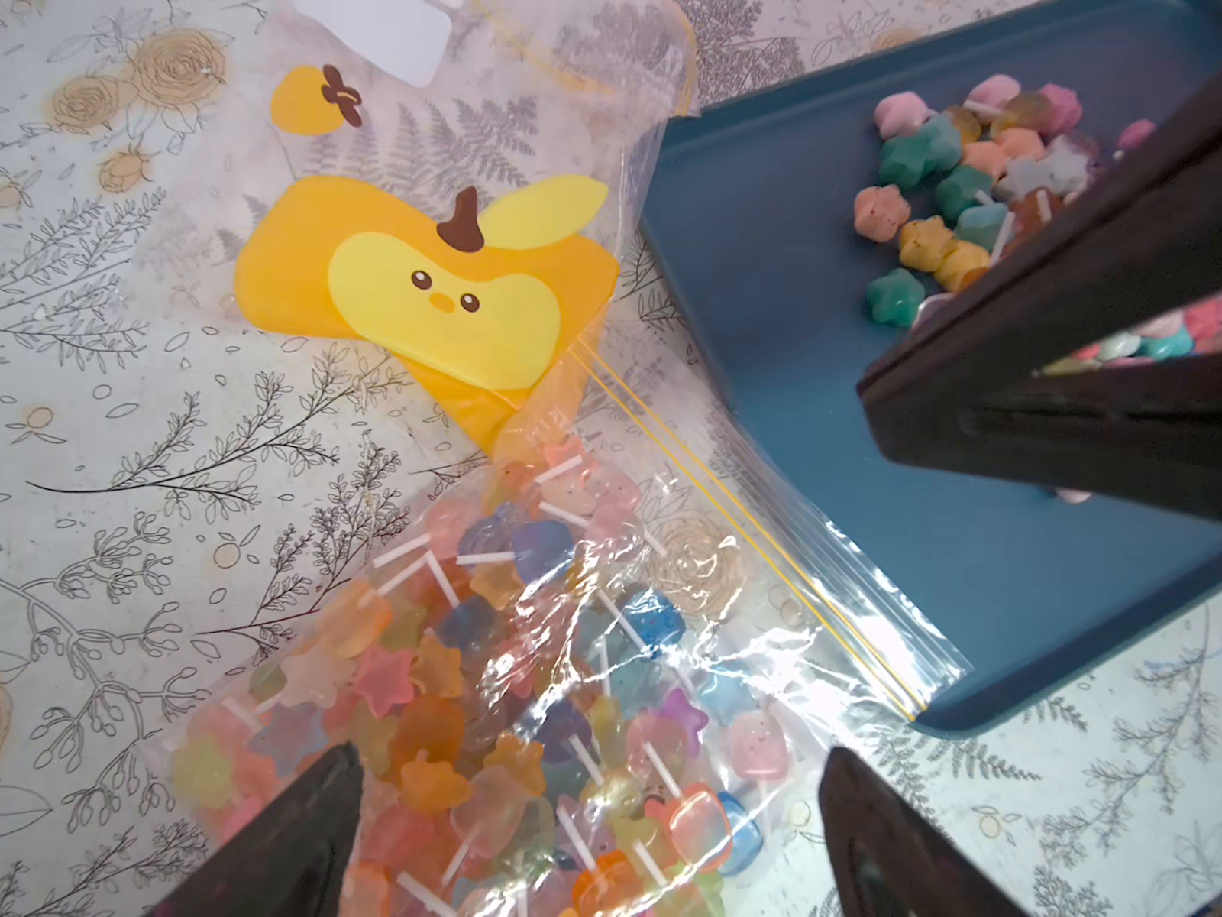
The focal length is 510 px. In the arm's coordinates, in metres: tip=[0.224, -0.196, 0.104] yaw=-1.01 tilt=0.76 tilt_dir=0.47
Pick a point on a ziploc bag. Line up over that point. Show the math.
Ziploc bag: at (397, 224)
Where the gripper would land: (577, 708)
Error right in the image ≈ -0.067 m
Error up in the image ≈ 0.154 m
Image right, in the arm's axes = (cos(yaw), sin(yaw)) = (cos(-1.01), sin(-1.01)) = (0.532, -0.847)
Image up, in the arm's axes = (-sin(yaw), cos(yaw)) = (0.847, 0.532)
Move = error right × image right + error up × image up = -0.067 × (0.532, -0.847) + 0.154 × (0.847, 0.532) = (0.095, 0.139) m
Goal = tip + move = (0.224, -0.196) + (0.095, 0.139) = (0.319, -0.057) m
Distance to move = √(0.095² + 0.139²) = 0.168 m
Lined up before moving (within 0.02 m)? 0.168 ≥ 0.02, so no
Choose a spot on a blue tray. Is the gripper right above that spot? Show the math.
Blue tray: at (1039, 581)
Where the gripper would land: (577, 708)
Error right in the image ≈ 0.185 m
Error up in the image ≈ 0.041 m
Image right, in the arm's axes = (cos(yaw), sin(yaw)) = (cos(-1.01), sin(-1.01)) = (0.532, -0.847)
Image up, in the arm's axes = (-sin(yaw), cos(yaw)) = (0.847, 0.532)
Move = error right × image right + error up × image up = 0.185 × (0.532, -0.847) + 0.041 × (0.847, 0.532) = (0.133, -0.135) m
Goal = tip + move = (0.224, -0.196) + (0.133, -0.135) = (0.357, -0.331) m
Distance to move = √(0.133² + (-0.135)²) = 0.190 m
Lined up (within 0.02 m)? 0.190 ≥ 0.02, so no
